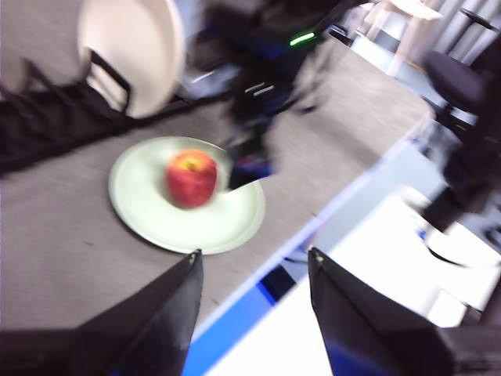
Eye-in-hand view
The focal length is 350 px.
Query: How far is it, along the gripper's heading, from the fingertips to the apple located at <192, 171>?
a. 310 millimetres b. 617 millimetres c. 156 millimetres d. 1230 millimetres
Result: a
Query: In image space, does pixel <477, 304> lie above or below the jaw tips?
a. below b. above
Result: a
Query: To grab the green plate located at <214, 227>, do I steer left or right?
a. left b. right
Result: a
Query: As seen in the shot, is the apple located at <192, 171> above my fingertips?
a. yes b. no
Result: a
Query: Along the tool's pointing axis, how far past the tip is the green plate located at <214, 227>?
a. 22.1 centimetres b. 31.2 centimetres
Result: b
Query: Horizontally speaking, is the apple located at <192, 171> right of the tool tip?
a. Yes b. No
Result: b
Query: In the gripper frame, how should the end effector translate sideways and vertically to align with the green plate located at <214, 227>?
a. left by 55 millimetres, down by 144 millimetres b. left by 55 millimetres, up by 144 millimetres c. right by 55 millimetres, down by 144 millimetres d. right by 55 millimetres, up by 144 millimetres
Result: a
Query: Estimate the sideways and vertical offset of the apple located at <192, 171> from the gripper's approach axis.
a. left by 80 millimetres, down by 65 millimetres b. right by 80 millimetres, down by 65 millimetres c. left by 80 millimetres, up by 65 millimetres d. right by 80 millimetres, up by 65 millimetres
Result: a
